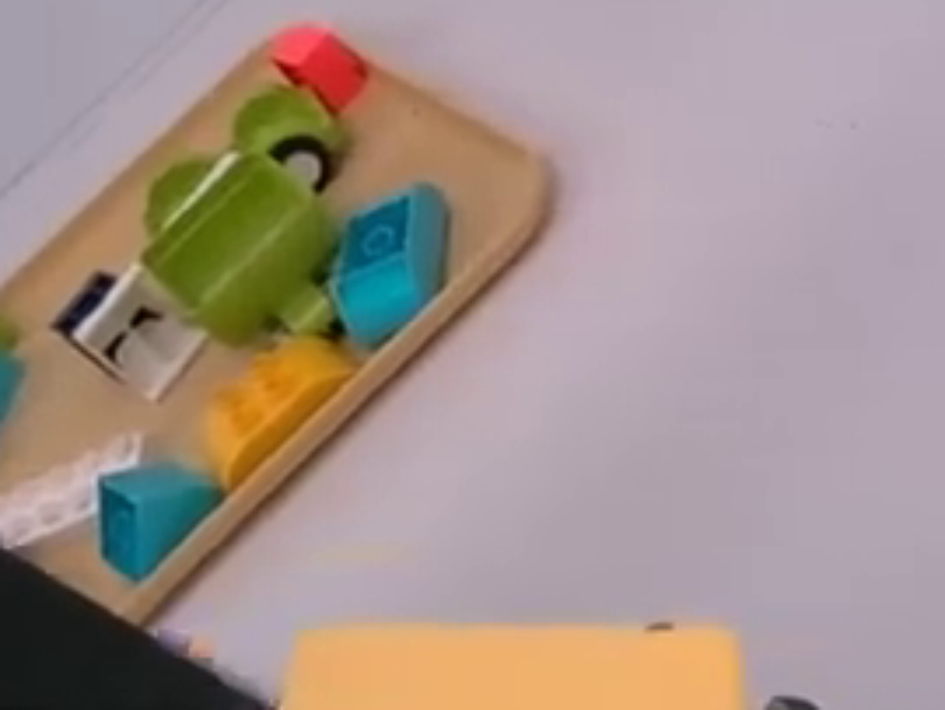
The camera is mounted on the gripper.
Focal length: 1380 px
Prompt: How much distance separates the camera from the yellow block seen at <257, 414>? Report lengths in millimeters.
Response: 469

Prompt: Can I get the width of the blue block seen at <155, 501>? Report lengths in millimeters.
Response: 40

